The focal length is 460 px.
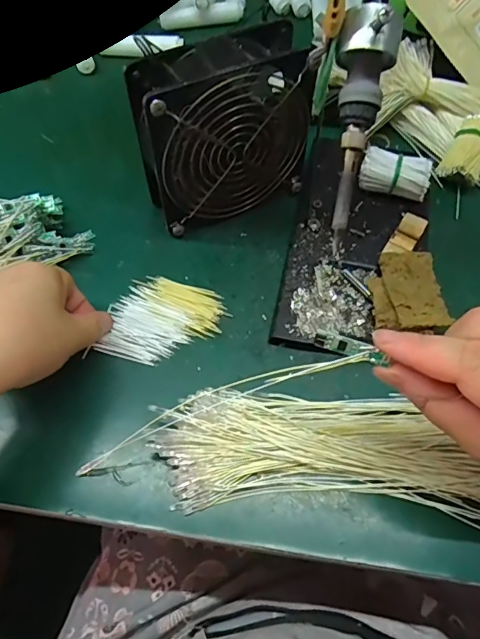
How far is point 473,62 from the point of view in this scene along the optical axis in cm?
41.4

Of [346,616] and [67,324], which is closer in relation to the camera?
[67,324]

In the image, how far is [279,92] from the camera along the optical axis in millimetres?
306

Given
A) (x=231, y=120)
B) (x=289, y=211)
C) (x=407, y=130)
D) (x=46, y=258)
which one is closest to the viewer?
(x=231, y=120)

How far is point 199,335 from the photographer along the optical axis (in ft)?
1.06

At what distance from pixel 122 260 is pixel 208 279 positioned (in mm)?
71

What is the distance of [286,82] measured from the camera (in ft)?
1.00

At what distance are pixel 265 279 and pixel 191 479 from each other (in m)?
0.15

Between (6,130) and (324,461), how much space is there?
1.329ft

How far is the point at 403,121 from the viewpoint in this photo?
42.0 centimetres

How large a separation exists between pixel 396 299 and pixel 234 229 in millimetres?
138

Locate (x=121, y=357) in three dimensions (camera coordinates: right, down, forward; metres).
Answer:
(-0.081, 0.026, 0.318)

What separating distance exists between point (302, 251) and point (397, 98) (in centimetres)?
17.5

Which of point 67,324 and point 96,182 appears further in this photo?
point 96,182

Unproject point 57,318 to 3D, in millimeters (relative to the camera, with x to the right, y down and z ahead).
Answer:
(-101, -1, 258)

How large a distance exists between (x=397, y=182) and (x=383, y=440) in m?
0.20

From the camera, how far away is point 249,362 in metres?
0.32

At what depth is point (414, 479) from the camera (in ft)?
0.90

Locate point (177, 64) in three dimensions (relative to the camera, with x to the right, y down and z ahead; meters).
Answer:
(-0.040, -0.162, 0.295)

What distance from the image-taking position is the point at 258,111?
12.24 inches

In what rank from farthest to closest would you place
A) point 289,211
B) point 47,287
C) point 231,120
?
1. point 289,211
2. point 231,120
3. point 47,287

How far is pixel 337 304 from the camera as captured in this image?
0.33m

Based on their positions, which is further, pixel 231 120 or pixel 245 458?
pixel 231 120
